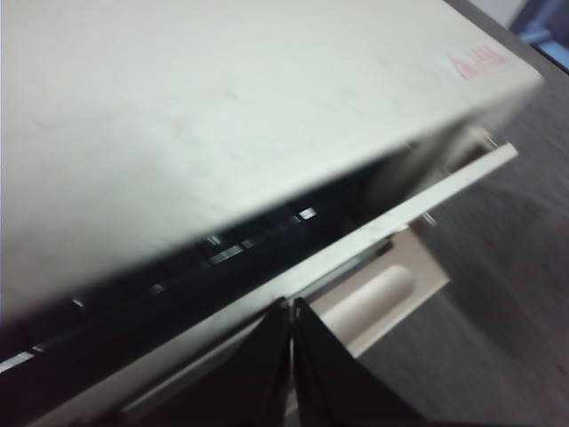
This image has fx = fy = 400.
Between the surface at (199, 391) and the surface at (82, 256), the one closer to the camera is the surface at (199, 391).
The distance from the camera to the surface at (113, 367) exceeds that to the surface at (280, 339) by nine centimetres.
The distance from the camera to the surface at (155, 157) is twelve centimetres.
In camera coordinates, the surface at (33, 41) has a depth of fourteen centimetres.
